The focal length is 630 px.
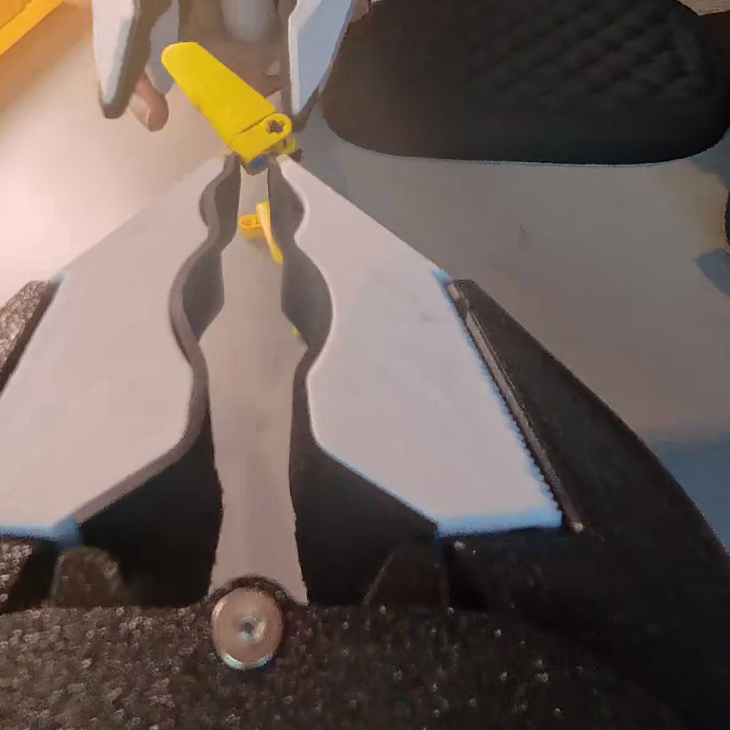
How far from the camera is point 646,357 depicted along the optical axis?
235 mm

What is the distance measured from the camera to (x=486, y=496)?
7.4 cm

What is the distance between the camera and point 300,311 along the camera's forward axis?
0.358 feet

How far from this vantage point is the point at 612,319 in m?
0.24

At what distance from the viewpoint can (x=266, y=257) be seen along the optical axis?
0.26m

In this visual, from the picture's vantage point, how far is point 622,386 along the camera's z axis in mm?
230
